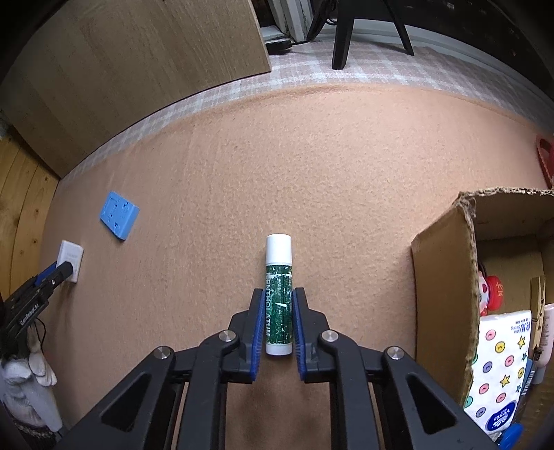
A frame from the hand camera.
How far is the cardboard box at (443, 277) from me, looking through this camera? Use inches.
3.0
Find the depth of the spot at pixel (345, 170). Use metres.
0.143
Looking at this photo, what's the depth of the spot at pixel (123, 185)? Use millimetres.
201
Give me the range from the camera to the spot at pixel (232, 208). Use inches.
6.1
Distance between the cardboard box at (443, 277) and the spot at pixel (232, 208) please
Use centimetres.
14.0
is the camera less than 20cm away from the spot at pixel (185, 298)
yes
